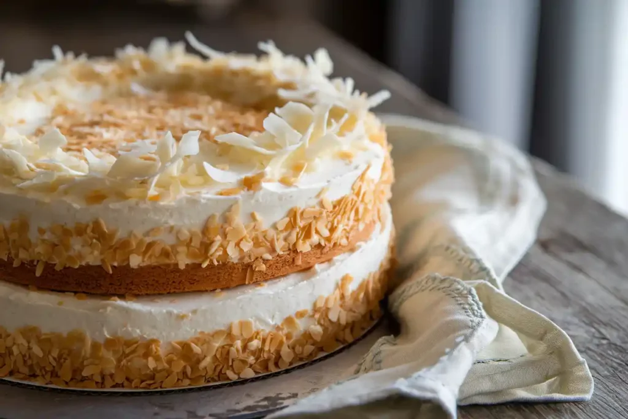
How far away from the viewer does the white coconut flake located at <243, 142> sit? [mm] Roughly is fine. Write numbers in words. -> Five hundred twenty-nine millimetres
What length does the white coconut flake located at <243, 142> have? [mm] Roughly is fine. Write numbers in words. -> Twenty-eight millimetres
